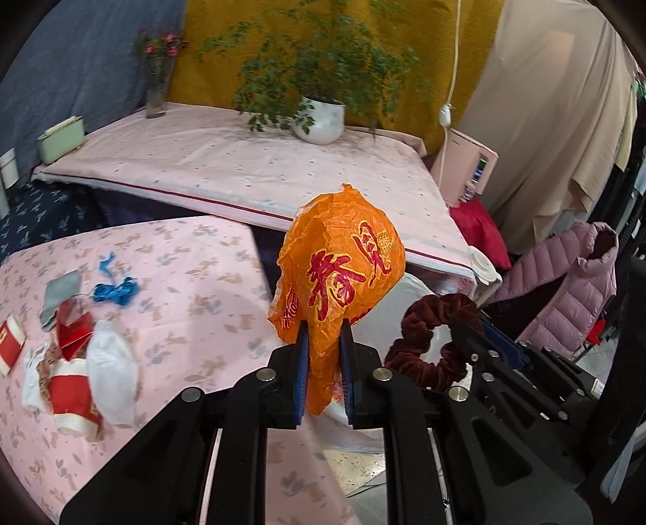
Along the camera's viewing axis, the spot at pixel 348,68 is 513 mm out.
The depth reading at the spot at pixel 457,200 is 733 mm.
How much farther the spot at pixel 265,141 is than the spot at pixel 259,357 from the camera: 384 mm.
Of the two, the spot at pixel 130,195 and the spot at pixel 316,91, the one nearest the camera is the spot at pixel 130,195.
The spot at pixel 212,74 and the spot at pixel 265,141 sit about 570 mm from each other.
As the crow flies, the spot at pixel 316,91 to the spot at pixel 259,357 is 750 mm.
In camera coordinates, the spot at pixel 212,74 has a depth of 763 mm.
